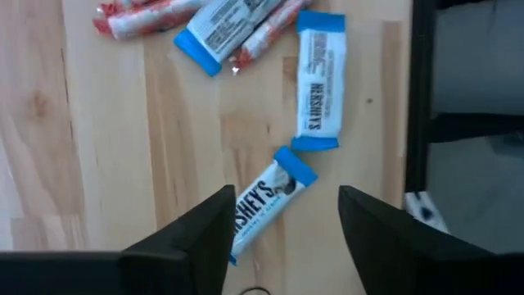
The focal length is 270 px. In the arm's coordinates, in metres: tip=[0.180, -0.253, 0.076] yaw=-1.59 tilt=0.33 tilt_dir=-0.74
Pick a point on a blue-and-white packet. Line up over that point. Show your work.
Blue-and-white packet: pixel (270, 197)
Spot straight below the gripper: (254, 165)
Offset right in the image ≈ 0.009 m
Offset up in the image ≈ -0.022 m
Image right, in the arm's axes = (cos(yaw), sin(yaw)) = (cos(-1.59), sin(-1.59)) = (-0.019, -1.000)
Image up, in the arm's axes = (-sin(yaw), cos(yaw)) = (1.000, -0.019)
Move = offset right · image right + offset up · image up = 0.009 · (-0.019, -1.000) + (-0.022) · (1.000, -0.019) = (-0.022, -0.009) m
New position = tip + move = (0.180, -0.253) + (-0.022, -0.009) = (0.158, -0.262) m
Length of the move = √((-0.022)² + (-0.009)²) = 0.024 m
Lined up to begin with (within 0.02 m)? 0.024 ≥ 0.02, so no
